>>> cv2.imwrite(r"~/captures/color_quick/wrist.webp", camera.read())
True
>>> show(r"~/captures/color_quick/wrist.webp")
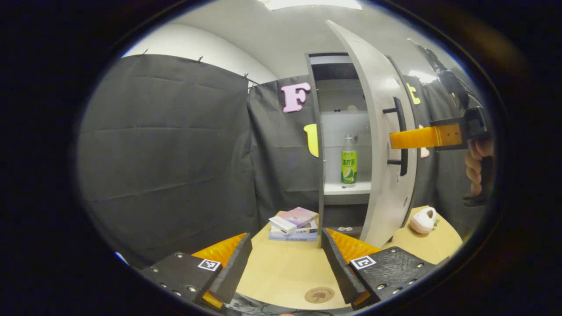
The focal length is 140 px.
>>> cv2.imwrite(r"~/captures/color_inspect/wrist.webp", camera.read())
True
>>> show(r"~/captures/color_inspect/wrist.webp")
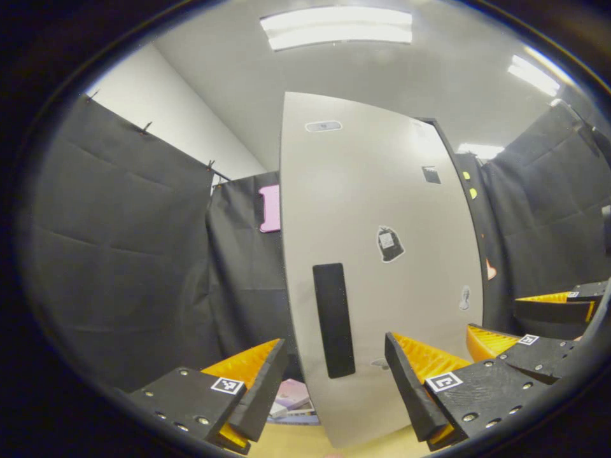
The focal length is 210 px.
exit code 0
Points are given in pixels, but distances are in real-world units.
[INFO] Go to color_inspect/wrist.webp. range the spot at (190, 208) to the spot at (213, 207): 188 millimeters
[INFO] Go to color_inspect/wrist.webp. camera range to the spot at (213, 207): 1261 millimeters
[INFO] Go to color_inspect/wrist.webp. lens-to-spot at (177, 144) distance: 1485 millimeters
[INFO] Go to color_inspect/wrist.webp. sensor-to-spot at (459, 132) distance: 1955 millimeters
